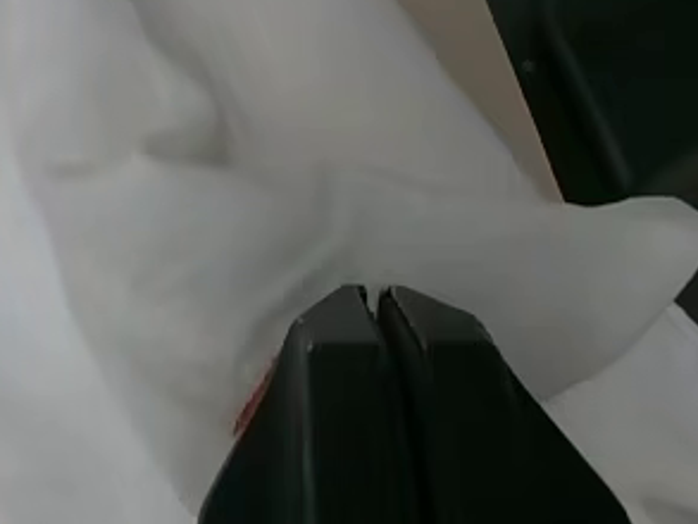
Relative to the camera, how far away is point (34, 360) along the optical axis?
0.143m

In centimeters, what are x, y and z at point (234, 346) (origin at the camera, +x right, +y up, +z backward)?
(-1.5, -1.1, -12.2)

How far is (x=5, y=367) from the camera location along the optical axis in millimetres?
145

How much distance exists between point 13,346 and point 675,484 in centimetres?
10.1

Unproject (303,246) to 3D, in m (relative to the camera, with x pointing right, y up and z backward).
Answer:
(-0.006, 0.002, -0.126)

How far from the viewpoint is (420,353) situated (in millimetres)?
76

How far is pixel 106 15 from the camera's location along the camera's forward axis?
0.514ft

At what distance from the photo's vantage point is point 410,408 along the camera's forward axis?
7.1cm

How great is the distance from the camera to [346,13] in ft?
0.529

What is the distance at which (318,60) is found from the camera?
157 millimetres

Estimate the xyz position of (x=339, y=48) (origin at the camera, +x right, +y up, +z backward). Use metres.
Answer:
(-0.002, 0.036, -0.158)

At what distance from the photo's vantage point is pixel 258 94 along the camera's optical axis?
154 millimetres

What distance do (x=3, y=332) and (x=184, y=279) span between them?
0.040 m

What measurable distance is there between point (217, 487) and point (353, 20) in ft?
0.359

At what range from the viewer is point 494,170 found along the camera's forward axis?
135 mm
